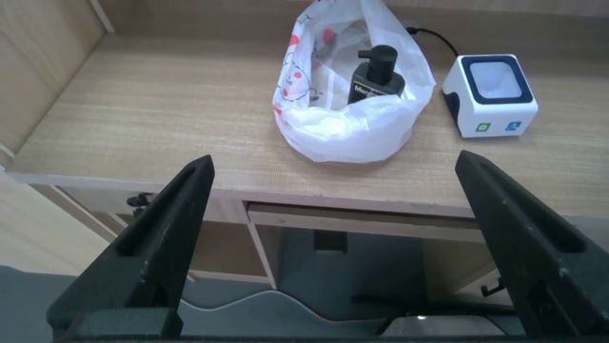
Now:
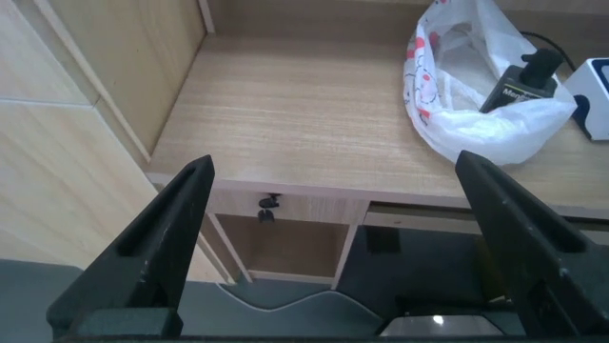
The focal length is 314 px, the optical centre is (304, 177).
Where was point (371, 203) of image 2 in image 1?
[246, 202]
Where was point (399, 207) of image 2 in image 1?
[277, 205]
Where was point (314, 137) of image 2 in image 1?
[182, 136]
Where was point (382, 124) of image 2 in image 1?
[255, 122]
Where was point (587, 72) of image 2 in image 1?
[458, 69]
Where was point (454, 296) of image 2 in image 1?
[396, 296]
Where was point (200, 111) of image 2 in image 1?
[77, 111]
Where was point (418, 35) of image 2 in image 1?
[293, 32]
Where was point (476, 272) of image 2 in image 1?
[420, 271]
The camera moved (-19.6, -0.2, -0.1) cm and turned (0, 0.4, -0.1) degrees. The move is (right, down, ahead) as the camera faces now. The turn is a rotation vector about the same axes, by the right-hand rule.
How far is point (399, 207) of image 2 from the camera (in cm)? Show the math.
In image 1: (277, 205)
Lens distortion: small
Corrected for the turn = (277, 205) rotated by (0, -0.4, 0.1) degrees = (275, 205)
Disparity in x = 275 − 399 = -124 px
Pixels from centre = 275 − 304 = -29 px
Depth = (focal length × move right − pixels from centre × move ahead) ÷ disparity = (314 × (-19.6) − (-29) × (-0.1)) ÷ (-124) = (-6154.4 − 2.9) ÷ (-124) = -6157.3 ÷ (-124) = 49.7 cm
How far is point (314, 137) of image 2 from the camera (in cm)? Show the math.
In image 1: (182, 136)
Lens distortion: small
Corrected for the turn = (182, 136) rotated by (0, -0.4, 0.1) degrees = (180, 136)
Disparity in x = 180 − 314 = -134 px
Pixels from centre = 180 − 304 = -124 px
Depth = (focal length × move right − pixels from centre × move ahead) ÷ disparity = (314 × (-19.6) − (-124) × (-0.1)) ÷ (-134) = (-6154.4 − 12.4) ÷ (-134) = -6166.8 ÷ (-134) = 46.0 cm
